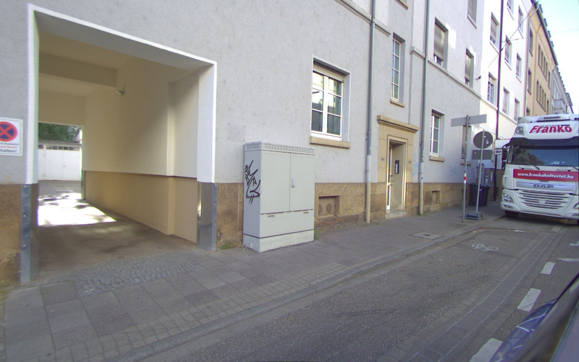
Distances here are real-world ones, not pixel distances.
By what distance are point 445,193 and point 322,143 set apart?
811 cm

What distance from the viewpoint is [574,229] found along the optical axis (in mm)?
8937

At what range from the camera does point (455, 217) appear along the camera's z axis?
9952mm

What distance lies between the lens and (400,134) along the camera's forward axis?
964 cm

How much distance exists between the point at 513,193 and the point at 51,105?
57.7 feet

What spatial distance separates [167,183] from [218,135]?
2028 millimetres

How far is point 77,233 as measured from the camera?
5997 millimetres

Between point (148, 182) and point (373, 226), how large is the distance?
18.7ft

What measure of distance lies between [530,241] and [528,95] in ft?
78.4

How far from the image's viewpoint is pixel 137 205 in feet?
25.6

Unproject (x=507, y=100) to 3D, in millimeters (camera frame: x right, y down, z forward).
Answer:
(15019, -5037, 20289)

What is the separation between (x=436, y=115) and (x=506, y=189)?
3704 mm

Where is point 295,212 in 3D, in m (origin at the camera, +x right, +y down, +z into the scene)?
(0.18, 0.63, 5.66)

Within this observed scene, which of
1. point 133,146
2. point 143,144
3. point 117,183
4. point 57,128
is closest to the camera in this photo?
point 143,144

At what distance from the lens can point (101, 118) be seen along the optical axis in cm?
1036

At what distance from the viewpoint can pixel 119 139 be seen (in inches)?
344

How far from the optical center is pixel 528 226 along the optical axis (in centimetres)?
911

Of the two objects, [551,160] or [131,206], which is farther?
[551,160]

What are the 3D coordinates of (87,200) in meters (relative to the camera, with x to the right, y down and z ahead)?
(-7.90, 0.90, 11.97)

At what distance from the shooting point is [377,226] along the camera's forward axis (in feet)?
25.0

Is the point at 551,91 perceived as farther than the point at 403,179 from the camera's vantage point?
Yes

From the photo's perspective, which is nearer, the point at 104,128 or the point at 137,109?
the point at 137,109

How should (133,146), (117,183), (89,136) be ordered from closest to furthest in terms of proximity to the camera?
1. (133,146)
2. (117,183)
3. (89,136)
